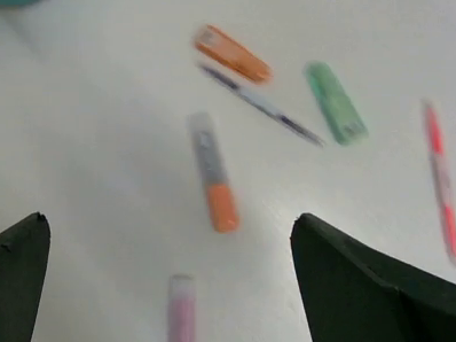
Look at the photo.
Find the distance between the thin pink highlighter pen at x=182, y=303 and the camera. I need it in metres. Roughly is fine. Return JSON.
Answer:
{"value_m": 0.43}
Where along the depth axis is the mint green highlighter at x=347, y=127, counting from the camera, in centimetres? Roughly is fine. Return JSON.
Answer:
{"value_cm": 42}
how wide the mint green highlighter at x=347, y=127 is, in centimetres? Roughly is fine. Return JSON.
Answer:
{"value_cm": 3}
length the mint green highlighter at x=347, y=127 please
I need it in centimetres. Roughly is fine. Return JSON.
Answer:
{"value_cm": 9}
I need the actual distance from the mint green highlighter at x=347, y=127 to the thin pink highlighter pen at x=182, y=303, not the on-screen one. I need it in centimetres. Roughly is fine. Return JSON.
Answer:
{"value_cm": 23}
